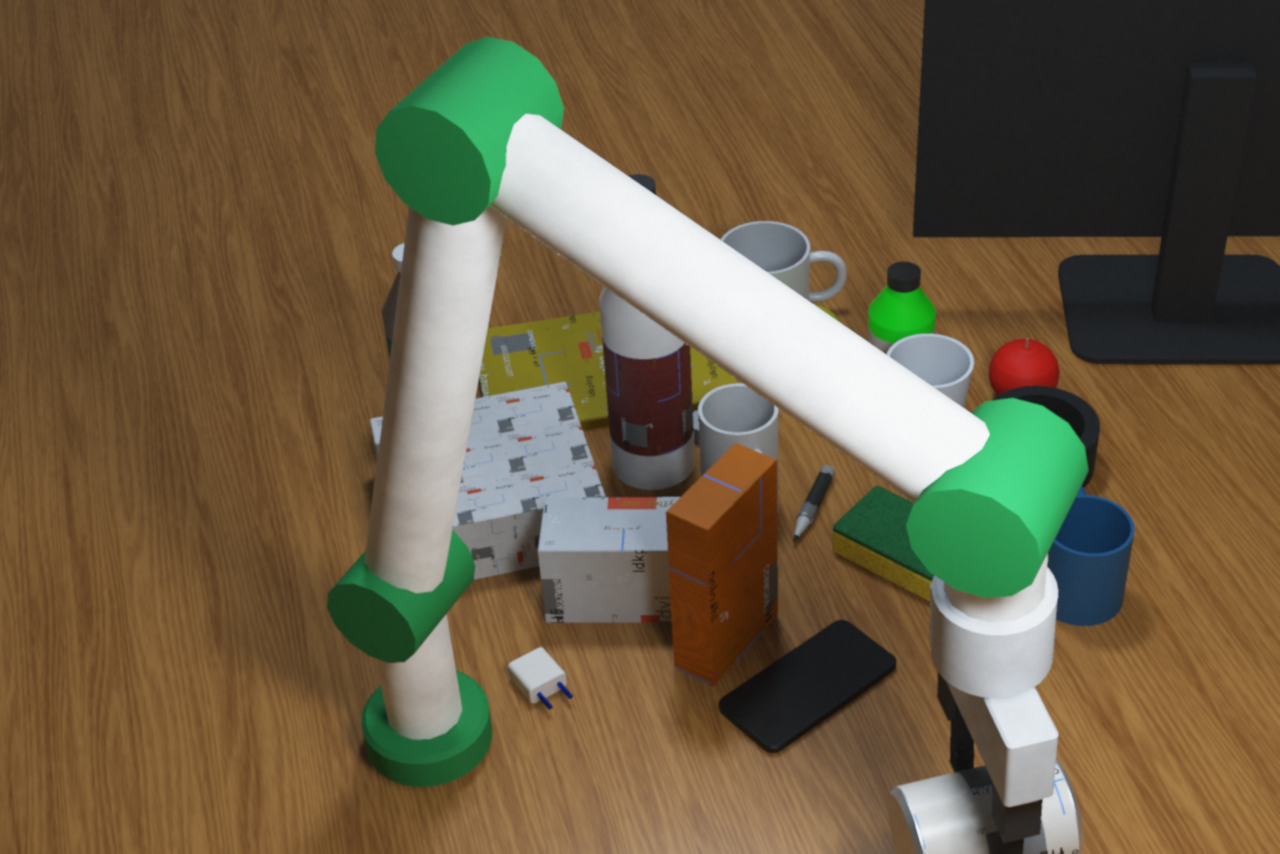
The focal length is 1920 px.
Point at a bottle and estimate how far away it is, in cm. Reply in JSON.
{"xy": [646, 393], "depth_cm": 165.1}
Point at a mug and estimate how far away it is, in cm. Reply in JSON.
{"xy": [1088, 573], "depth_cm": 153.2}
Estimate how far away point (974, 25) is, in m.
1.693
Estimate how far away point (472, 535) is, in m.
1.614
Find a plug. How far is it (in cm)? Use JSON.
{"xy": [538, 676], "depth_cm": 153.4}
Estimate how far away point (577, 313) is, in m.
1.930
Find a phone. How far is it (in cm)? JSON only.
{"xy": [806, 685], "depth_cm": 152.6}
